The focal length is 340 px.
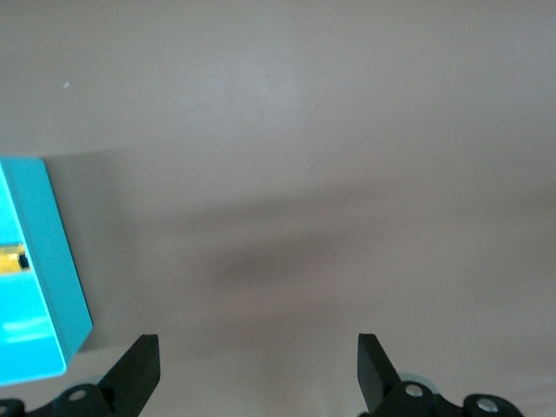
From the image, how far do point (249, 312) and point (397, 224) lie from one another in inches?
11.60

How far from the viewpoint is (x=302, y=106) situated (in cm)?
51.1

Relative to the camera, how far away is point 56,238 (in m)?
0.489

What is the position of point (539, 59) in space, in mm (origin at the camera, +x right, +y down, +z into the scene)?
(399, -235, 515)

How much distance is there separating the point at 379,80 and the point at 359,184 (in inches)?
6.34

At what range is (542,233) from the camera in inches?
23.03

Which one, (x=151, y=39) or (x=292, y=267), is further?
(x=292, y=267)

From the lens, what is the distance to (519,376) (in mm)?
656

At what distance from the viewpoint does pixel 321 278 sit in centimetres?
58.0

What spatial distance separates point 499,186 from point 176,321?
59.6 cm

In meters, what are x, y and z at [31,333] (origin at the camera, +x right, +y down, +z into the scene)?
(-0.419, 0.203, 0.561)

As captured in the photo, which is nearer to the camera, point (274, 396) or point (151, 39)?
point (151, 39)

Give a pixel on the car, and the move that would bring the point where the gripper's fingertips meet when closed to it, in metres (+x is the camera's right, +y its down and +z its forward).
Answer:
(9, 259), offset (-0.400, 0.009, 0.340)

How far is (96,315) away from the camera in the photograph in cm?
56.9

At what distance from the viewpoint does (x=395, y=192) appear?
0.552 metres

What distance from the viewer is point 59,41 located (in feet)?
1.541

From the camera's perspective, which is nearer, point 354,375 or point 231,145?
point 231,145

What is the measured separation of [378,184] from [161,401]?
55.5 centimetres
